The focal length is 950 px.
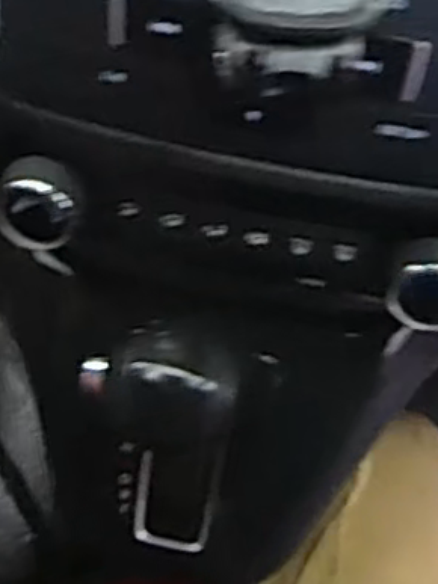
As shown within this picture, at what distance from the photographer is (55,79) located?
0.41m

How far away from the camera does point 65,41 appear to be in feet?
1.31

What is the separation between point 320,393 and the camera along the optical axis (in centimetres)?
51.1

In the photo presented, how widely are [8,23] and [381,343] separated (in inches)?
9.35

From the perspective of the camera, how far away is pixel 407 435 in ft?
2.17

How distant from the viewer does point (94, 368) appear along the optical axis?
16.96 inches

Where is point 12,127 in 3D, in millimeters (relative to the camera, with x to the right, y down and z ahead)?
(-92, -74, 433)

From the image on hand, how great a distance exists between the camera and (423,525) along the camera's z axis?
2.085 feet

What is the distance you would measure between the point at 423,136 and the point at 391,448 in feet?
1.02

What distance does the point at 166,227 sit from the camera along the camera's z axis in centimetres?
44.3

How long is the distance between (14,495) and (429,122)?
740 mm

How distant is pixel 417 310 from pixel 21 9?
0.709ft

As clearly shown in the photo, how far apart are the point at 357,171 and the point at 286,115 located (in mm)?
39

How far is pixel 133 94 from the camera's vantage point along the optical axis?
1.340ft

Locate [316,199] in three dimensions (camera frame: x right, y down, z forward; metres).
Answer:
(0.043, -0.041, 0.421)

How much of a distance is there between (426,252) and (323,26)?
0.560 feet

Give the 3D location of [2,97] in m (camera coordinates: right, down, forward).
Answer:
(-0.095, -0.085, 0.423)

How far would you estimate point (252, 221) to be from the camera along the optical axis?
43.2cm
